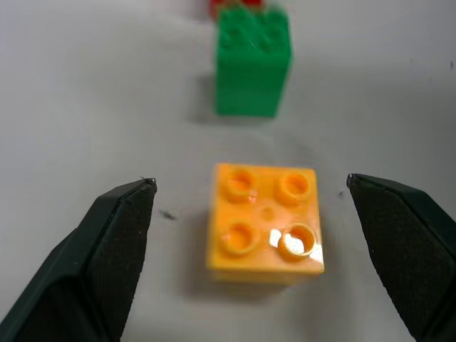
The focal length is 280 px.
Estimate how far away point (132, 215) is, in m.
0.079
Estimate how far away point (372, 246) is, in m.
0.087
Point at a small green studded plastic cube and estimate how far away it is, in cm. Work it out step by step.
Position in the image: (254, 46)
Edge pixels: (216, 60), (290, 62)
Apparent size = √((290 − 216)² + (62 − 60)²) = 74 px
Physical size ≈ 2.9 cm
Depth = focal length × physical size ÷ apparent size = 280 × 2.9 ÷ 74 = 11.0 cm
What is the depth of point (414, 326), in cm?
6.6
